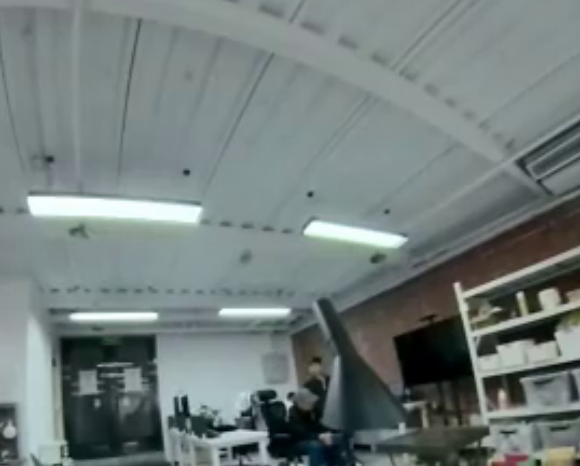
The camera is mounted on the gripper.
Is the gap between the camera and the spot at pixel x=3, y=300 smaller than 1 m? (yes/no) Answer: No.
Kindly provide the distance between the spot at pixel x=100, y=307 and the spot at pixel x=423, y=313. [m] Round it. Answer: 4.8 m.
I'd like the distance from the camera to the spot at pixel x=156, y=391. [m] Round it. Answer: 4.9 m.
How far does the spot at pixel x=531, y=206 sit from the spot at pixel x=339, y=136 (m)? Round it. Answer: 2.5 m.
